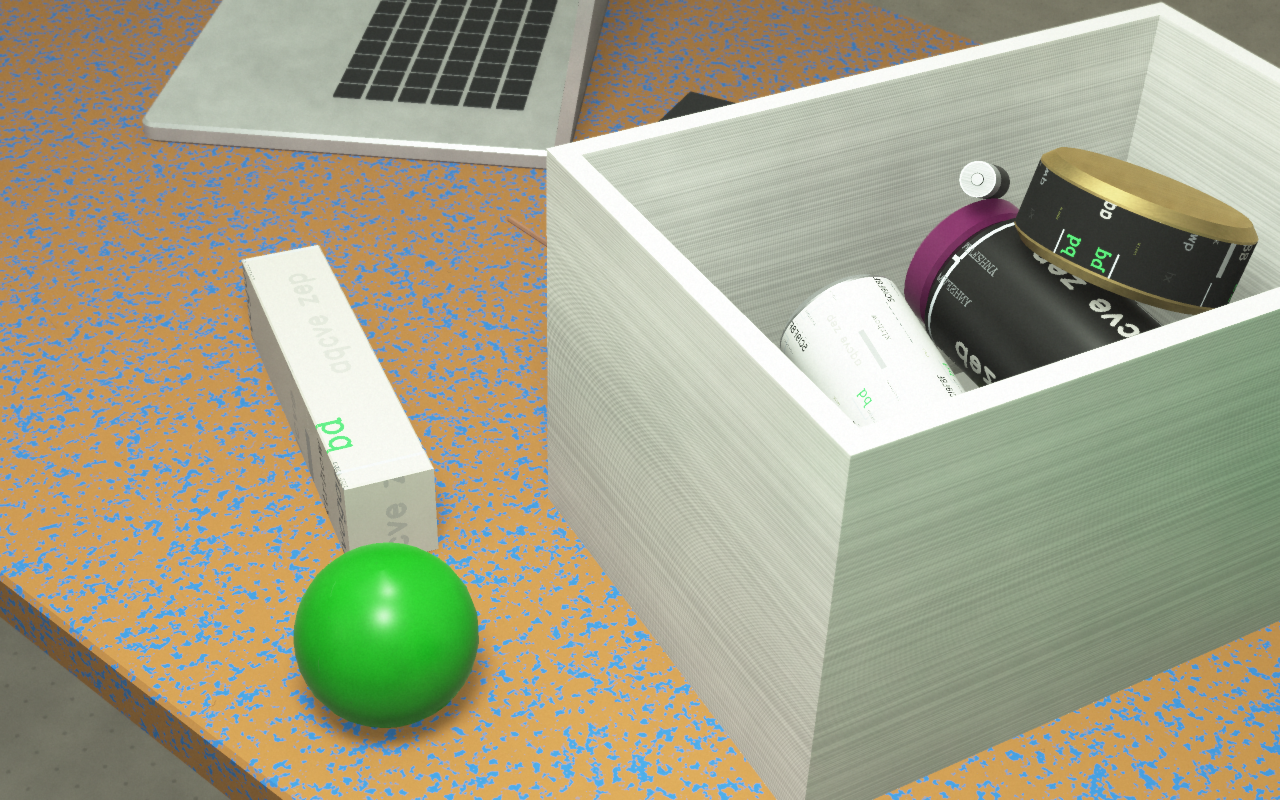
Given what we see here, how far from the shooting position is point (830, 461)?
0.515 metres

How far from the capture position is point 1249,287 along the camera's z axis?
29.40 inches

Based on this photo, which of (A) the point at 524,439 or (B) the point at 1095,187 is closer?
(B) the point at 1095,187

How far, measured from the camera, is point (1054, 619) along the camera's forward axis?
2.005 feet

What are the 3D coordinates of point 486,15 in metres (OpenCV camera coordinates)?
(-0.097, -0.242, 1.091)

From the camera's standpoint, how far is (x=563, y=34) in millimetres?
1075

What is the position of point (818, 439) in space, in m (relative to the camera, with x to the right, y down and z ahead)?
(0.053, 0.012, 0.518)

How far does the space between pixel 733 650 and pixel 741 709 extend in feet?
0.079

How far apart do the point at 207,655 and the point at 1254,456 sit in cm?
39.5

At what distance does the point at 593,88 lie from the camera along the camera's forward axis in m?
1.045

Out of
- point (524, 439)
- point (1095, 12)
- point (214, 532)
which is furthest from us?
point (1095, 12)

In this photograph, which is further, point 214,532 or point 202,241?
point 202,241

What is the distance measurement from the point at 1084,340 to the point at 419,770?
0.290 metres

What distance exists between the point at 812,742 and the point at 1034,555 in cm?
9.7

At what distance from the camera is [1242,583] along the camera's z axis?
66.4 cm

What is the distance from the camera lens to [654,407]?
618 mm

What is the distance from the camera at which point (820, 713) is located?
0.571 metres
